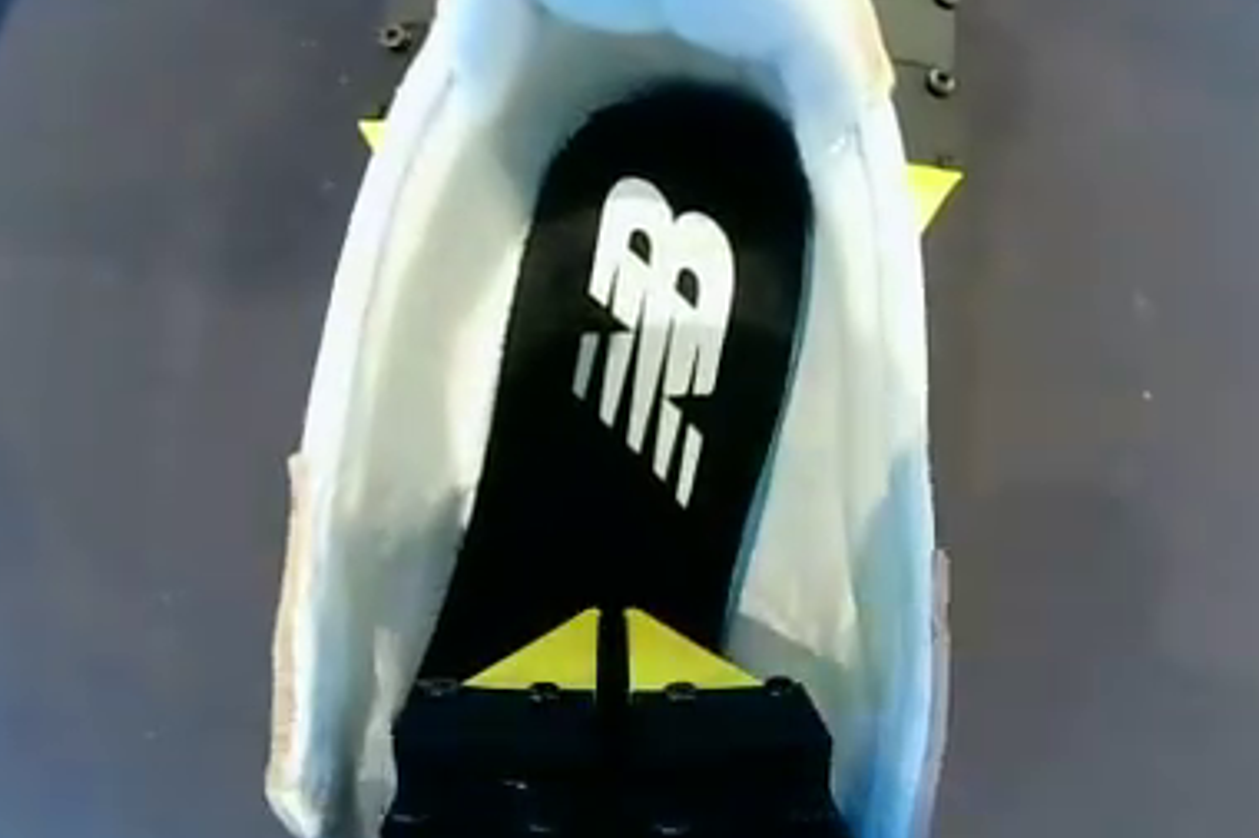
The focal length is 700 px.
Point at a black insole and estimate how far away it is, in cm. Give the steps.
Position in the image: (647, 352)
Edges: (502, 367), (772, 433)
Apparent span = sqrt((772 - 502)**2 + (433 - 367)**2) = 278 px
Real span ~ 5.3 cm
Depth = focal length * real span / apparent span = 700 * 5.3 / 278 = 13.3 cm
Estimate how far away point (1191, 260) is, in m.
0.16
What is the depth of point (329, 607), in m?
0.08
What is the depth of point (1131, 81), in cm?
16.8
